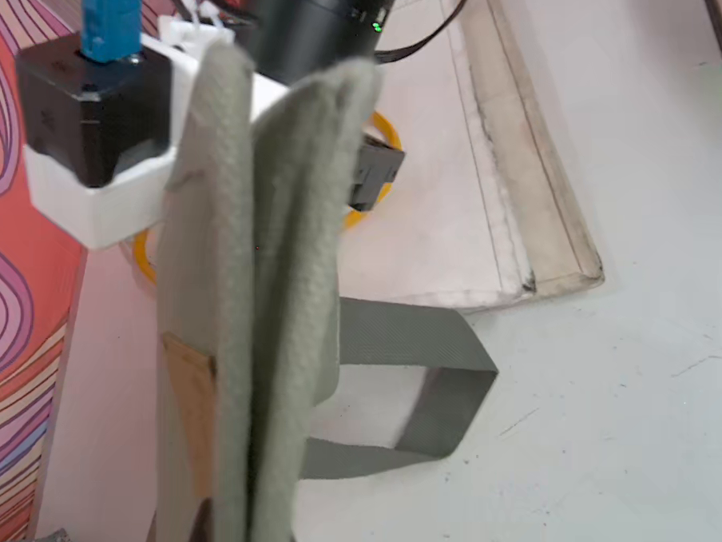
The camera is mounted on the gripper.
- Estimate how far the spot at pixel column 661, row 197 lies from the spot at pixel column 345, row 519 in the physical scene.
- 35.4 cm
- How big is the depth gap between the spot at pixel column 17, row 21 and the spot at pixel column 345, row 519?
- 16.3 cm
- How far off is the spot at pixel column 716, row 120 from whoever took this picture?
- 48.9 cm
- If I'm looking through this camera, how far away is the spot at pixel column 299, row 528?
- 49.4 cm
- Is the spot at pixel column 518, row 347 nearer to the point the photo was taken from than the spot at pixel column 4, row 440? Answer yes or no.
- yes
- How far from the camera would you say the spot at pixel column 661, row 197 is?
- 48.4 cm
